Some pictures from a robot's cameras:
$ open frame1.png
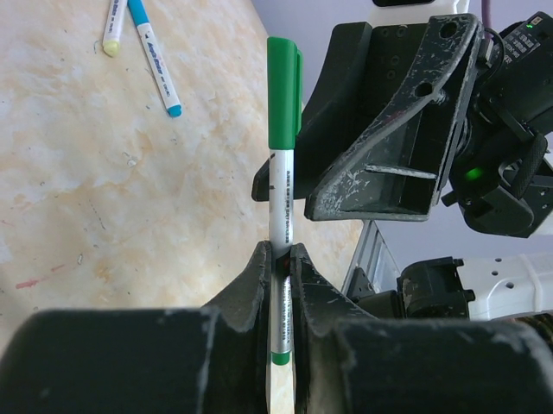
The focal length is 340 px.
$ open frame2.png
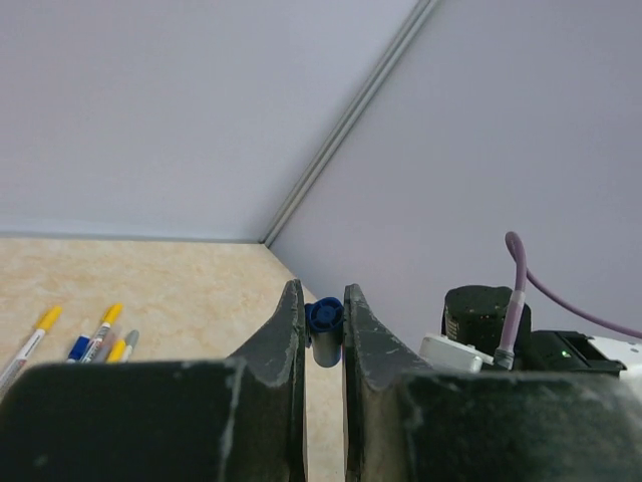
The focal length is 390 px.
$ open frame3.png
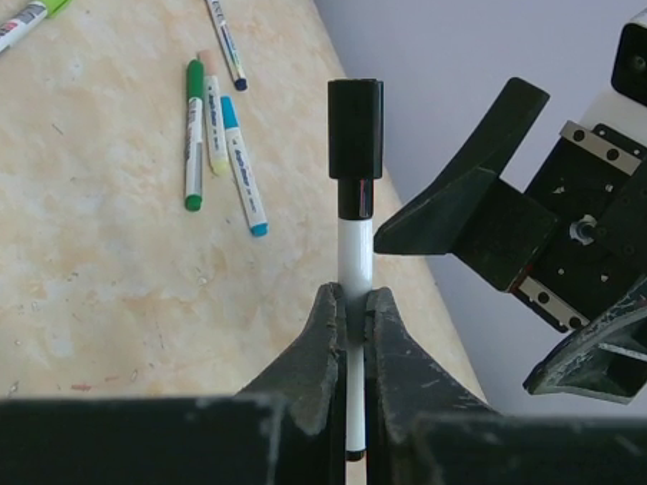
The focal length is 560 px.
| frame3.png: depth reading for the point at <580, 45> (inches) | 27 |
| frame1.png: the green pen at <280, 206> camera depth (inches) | 5 |
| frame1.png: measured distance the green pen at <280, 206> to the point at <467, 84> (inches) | 5 |
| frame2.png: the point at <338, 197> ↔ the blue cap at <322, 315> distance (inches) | 33 |
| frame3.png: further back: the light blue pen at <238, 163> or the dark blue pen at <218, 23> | dark blue pen |
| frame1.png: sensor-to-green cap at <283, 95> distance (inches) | 5 |
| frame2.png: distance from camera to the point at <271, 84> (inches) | 28 |
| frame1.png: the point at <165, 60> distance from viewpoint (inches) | 13 |
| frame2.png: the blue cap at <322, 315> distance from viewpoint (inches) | 5 |
